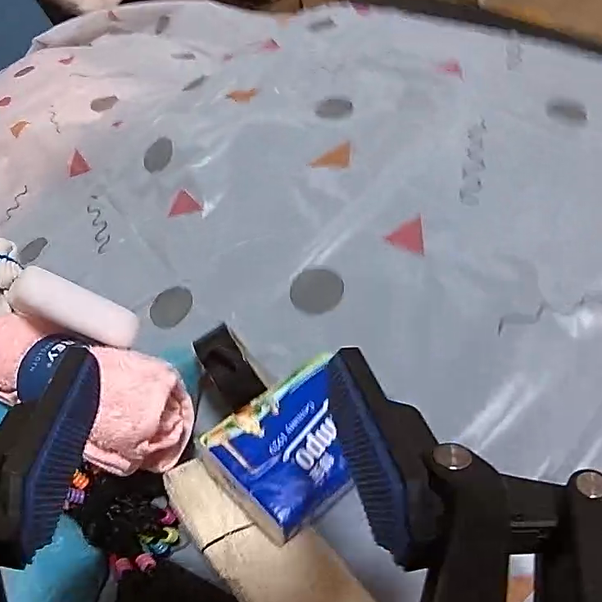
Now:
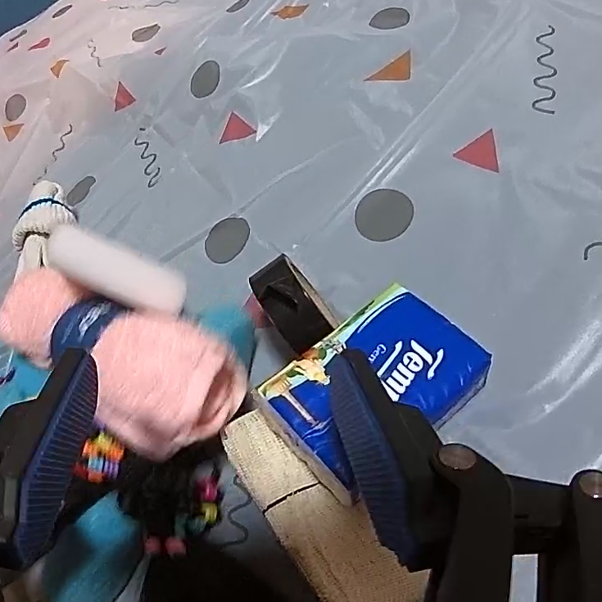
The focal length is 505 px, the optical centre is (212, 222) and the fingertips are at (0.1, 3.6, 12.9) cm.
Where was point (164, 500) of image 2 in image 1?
[128, 523]
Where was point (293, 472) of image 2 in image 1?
[230, 514]
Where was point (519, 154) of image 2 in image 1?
[444, 239]
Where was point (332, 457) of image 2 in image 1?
[268, 497]
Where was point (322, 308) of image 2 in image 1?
[257, 371]
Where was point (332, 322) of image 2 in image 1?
[266, 383]
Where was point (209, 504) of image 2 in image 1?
[169, 527]
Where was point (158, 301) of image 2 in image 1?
[121, 339]
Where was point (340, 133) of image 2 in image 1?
[280, 215]
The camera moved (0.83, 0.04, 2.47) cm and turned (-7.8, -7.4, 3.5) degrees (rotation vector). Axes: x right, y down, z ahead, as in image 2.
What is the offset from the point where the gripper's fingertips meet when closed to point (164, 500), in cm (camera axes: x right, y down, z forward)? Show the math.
Same point in image 1: (128, 523)
Lens distortion: too large to triangulate
Depth by eye ≈ 18.0 cm
Right of the camera ≈ -1.9 cm
Down from the camera ≈ 11.1 cm
From the fingertips = (right, down, depth) - fingertips = (-1.9, 11.1, 18.0) - (0.1, 3.6, 12.9) = (-2.0, 7.5, 5.1) cm
If I closed now, would that point be between the fingertips? no
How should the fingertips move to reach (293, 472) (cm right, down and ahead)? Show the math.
Same point in image 1: (230, 514)
Lens distortion: too large to triangulate
Depth by eye ≈ 17.1 cm
Right of the camera ≈ 3.0 cm
Down from the camera ≈ 9.4 cm
From the fingertips = (right, down, depth) - fingertips = (3.0, 9.4, 17.1) - (0.1, 3.6, 12.9) = (2.9, 5.8, 4.2) cm
If I closed now, would that point be between the fingertips? no
